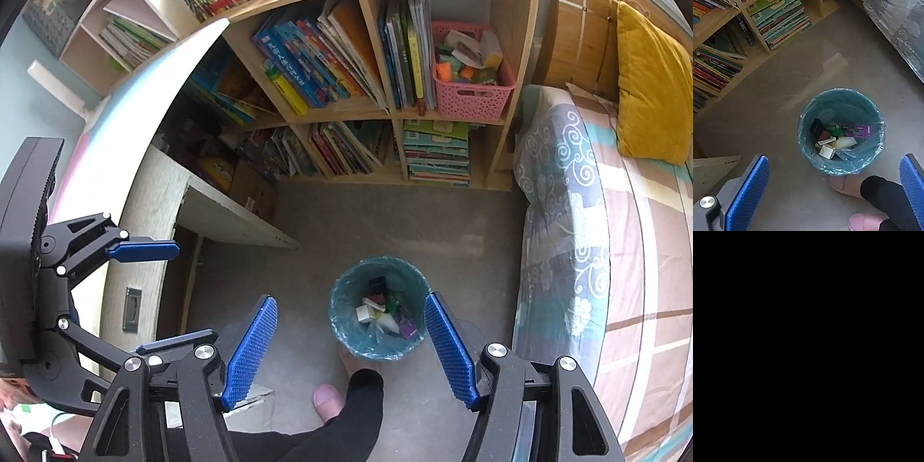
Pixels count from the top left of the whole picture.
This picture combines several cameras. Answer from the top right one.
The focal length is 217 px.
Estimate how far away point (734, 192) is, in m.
0.080
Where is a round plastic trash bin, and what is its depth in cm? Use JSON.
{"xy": [870, 148], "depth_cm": 63.5}
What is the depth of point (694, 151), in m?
0.743
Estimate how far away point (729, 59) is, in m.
0.782
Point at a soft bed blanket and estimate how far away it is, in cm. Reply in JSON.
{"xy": [903, 4], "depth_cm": 57.9}
